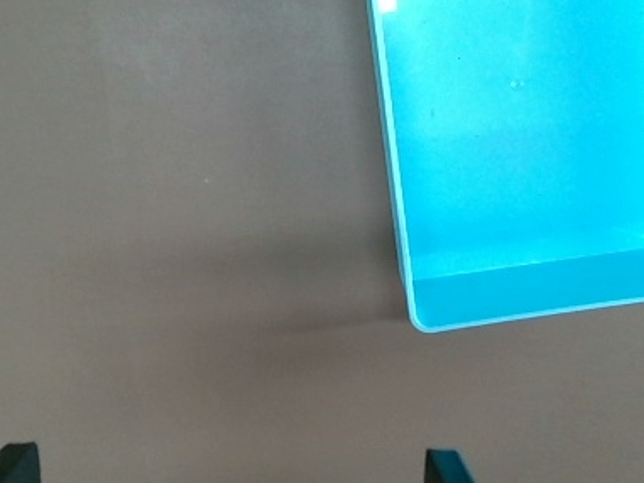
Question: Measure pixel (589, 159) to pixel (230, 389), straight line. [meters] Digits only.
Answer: 0.360

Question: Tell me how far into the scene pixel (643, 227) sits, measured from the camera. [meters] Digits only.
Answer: 0.561

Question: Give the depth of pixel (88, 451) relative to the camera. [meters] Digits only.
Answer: 0.581

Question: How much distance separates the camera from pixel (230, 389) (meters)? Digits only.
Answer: 0.575

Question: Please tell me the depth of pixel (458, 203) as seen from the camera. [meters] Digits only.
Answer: 0.552

